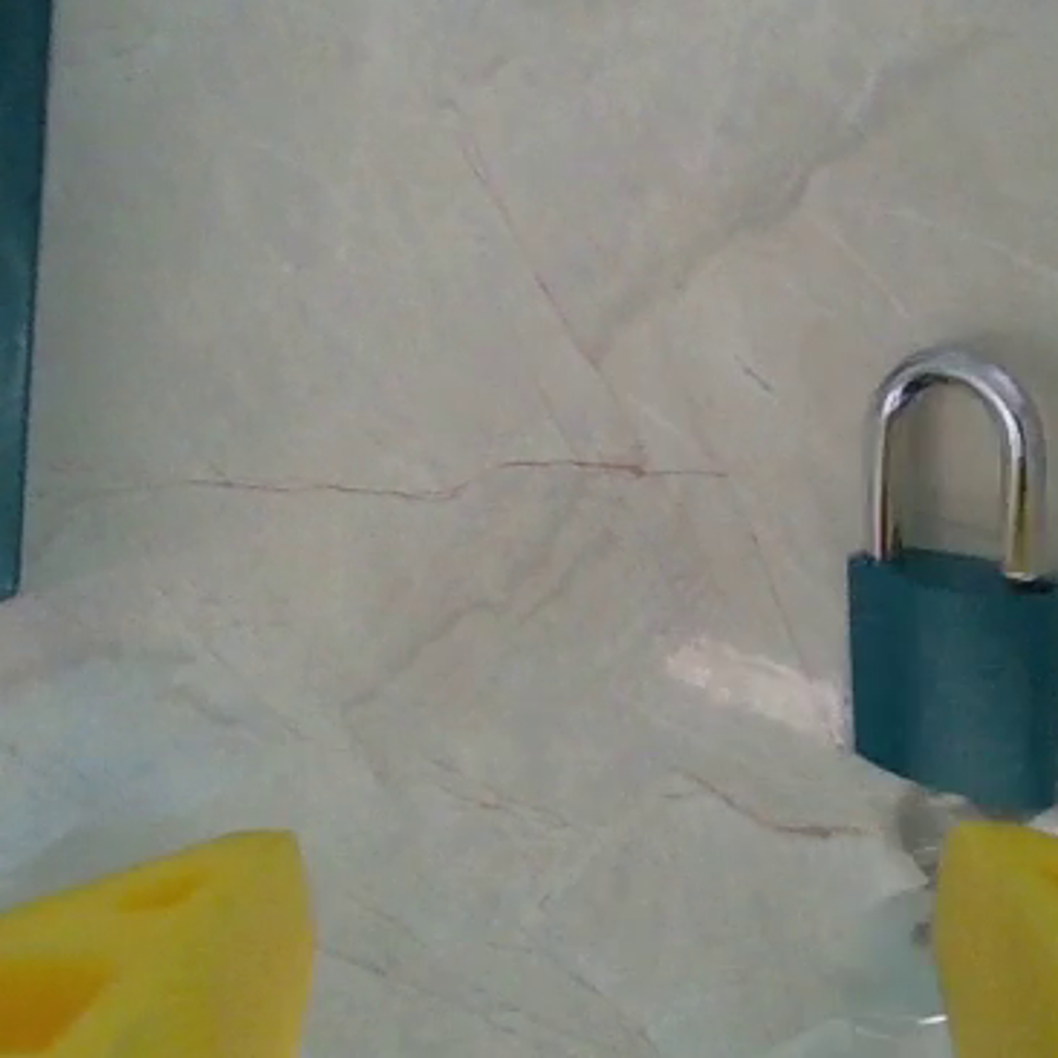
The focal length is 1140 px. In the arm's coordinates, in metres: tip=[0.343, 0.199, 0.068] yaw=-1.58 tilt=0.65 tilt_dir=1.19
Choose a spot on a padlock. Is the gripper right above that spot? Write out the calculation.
Padlock: at (958, 674)
Where the gripper would land: (861, 679)
Error right in the image ≈ 0.012 m
Error up in the image ≈ 0.005 m
Image right, in the arm's axes = (cos(yaw), sin(yaw)) = (cos(-1.58), sin(-1.58)) = (-0.009, -1.000)
Image up, in the arm's axes = (-sin(yaw), cos(yaw)) = (1.000, -0.009)
Move = error right · image right + error up · image up = 0.012 · (-0.009, -1.000) + 0.005 · (1.000, -0.009) = (0.005, -0.012) m
Target = tip + move = (0.343, 0.199) + (0.005, -0.012) = (0.348, 0.187) m
Length of the move = √(0.005² + (-0.012)²) = 0.013 m
Lined up (within 0.02 m)? 0.013 < 0.02, so yes
